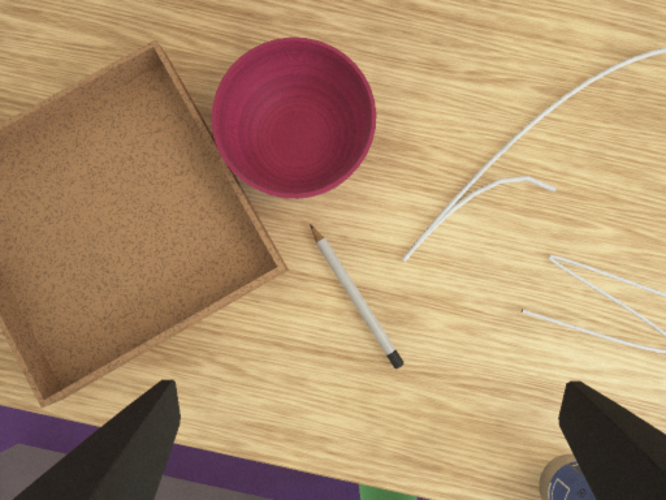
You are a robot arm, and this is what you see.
Estimate the camera's range to the spot at [303, 261]. No need to be exact.
37 cm

What's the range from the camera to the bowl at [294, 117]? No need to be exact.
38 cm

Camera-to-pen at [358, 300] range? No need to be exact.
36 cm

In this picture, how far from the camera is the spot at [275, 78]? No need to be exact.
37 cm

Where along the depth axis is the tray at [117, 224], counting from the camera? No need to be exact.
37 cm

